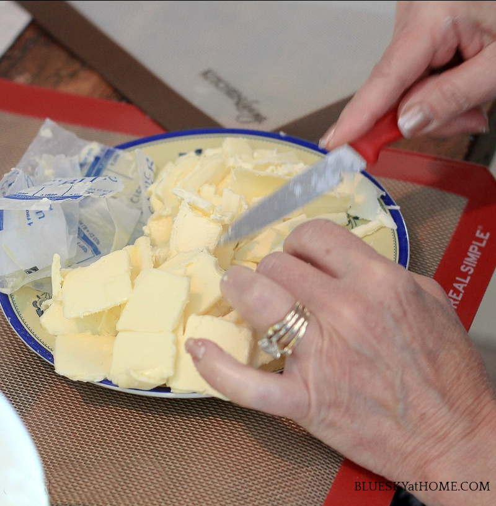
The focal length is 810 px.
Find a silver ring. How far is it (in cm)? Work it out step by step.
Position in the image: (286, 332)
Endpoints: (268, 353), (306, 308)
Size in pixels = √((306 - 268)² + (353 - 308)²) = 59 px
Real size ≈ 2.5 cm
Depth = focal length × real size / size in pixels = 810 × 2.5 / 59 = 34.3 cm
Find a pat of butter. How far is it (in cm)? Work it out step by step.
Position in the image: (216, 334)
Endpoints: (170, 388), (235, 324)
Size in pixels = √((235 - 170)² + (388 - 324)²) = 91 px
Real size ≈ 4.3 cm
Depth = focal length × real size / size in pixels = 810 × 4.3 / 91 = 38.3 cm
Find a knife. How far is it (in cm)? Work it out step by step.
Position in the image: (315, 179)
Endpoints: (219, 243), (396, 126)
Size in pixels = √((396 - 219)² + (243 - 126)²) = 212 px
Real size ≈ 10.7 cm
Depth = focal length × real size / size in pixels = 810 × 10.7 / 212 = 40.9 cm
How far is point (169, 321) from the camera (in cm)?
37.9
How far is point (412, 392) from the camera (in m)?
0.356
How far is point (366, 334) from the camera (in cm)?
35.0
